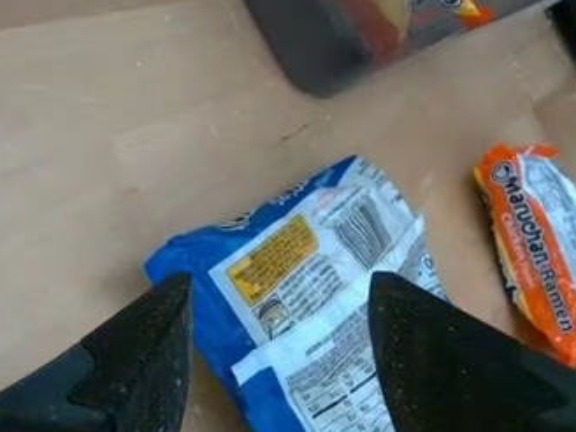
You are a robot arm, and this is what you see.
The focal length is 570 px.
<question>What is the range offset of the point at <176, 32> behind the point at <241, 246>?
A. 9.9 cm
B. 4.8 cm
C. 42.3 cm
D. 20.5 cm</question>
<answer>B</answer>
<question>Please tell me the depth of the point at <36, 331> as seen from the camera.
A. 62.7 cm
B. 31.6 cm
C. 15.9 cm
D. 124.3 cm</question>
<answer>C</answer>
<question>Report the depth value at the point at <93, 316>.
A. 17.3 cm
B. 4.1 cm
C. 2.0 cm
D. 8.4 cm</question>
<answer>A</answer>
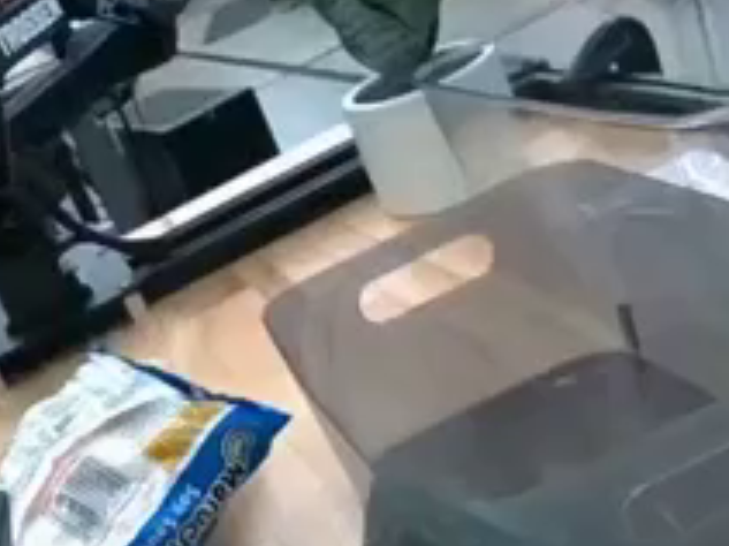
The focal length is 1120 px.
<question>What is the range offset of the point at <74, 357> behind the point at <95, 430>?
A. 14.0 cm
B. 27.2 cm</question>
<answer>B</answer>
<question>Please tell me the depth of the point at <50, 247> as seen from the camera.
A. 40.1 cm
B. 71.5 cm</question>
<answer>B</answer>
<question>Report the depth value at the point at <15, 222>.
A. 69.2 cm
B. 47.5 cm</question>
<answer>A</answer>
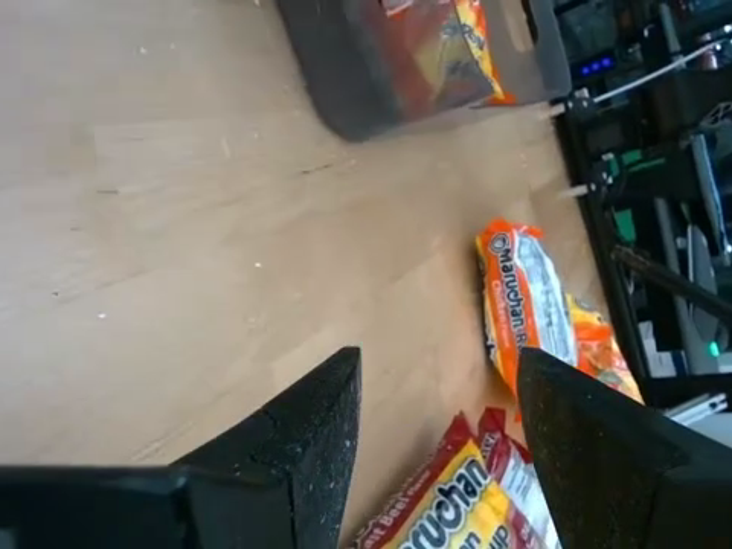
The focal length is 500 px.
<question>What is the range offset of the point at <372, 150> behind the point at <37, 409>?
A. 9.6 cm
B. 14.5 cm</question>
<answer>B</answer>
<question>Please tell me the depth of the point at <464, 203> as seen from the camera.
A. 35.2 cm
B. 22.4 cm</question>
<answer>A</answer>
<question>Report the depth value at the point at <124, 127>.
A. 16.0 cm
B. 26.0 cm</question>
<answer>A</answer>
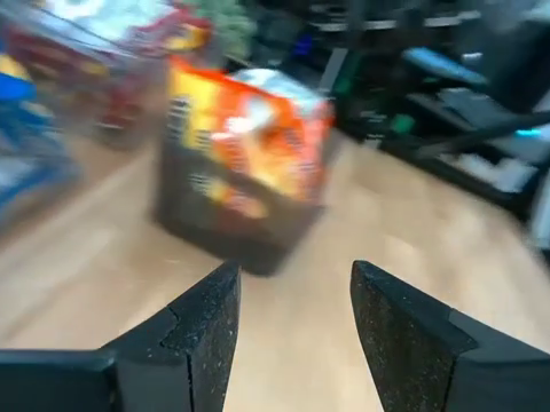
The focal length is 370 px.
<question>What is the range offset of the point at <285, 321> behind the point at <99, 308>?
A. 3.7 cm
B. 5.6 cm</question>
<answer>B</answer>
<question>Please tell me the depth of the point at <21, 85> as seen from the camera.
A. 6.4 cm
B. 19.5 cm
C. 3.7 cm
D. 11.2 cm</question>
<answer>B</answer>
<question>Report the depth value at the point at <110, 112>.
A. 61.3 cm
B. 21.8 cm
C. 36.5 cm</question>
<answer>C</answer>
